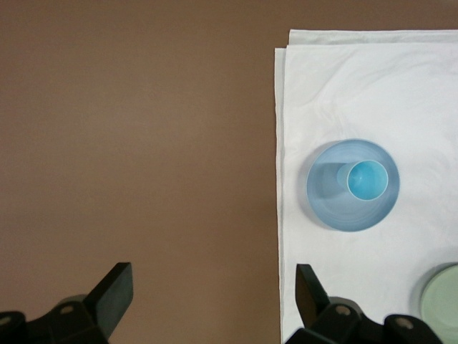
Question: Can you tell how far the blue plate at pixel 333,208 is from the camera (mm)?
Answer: Approximately 598 mm.

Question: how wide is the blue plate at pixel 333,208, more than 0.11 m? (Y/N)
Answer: Y.

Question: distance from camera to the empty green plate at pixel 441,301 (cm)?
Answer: Approximately 62.2 cm.

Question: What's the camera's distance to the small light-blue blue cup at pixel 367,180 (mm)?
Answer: Approximately 556 mm.

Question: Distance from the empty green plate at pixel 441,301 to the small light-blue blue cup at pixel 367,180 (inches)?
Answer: Approximately 13.6 in.

